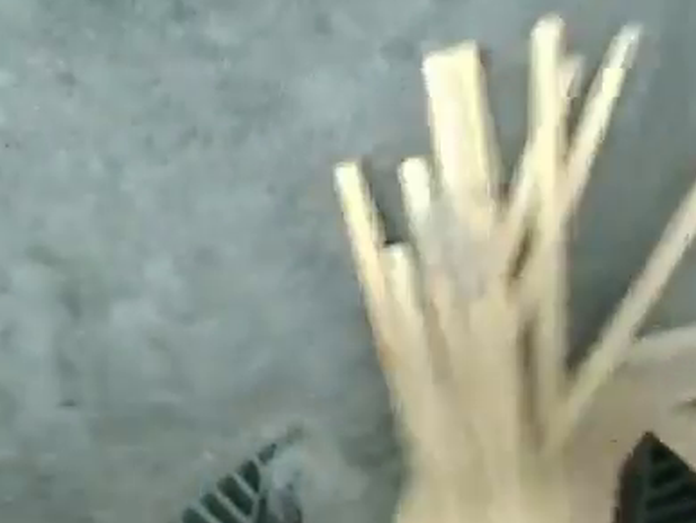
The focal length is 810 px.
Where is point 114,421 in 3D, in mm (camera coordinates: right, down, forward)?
(-58, 40, 199)

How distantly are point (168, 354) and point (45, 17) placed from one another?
0.079m

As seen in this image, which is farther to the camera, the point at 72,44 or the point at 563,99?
the point at 563,99

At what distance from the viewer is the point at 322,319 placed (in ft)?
0.670

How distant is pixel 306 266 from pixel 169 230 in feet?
0.111

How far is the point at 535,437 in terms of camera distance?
0.222 meters

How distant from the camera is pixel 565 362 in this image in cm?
22.3

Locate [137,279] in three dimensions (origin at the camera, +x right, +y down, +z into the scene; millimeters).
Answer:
(-49, 4, 190)

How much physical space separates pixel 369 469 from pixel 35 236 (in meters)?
0.107

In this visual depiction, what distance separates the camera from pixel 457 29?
0.190m

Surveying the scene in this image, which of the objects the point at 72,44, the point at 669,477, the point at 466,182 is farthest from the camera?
the point at 466,182

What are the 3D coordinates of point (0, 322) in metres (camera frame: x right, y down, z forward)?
(-0.080, 0.014, 0.186)

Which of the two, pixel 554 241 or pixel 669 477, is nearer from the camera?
pixel 669 477

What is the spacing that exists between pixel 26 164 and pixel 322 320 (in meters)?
0.077

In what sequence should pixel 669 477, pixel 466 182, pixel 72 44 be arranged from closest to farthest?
pixel 669 477, pixel 72 44, pixel 466 182

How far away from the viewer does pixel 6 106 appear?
0.173 metres

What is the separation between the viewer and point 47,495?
20.1cm

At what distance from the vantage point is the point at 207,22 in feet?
0.582

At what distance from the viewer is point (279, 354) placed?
0.670 ft

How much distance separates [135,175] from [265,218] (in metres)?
0.031

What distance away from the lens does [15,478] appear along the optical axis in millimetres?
198

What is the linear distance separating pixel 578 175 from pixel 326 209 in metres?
0.065

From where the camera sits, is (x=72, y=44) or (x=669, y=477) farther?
(x=72, y=44)
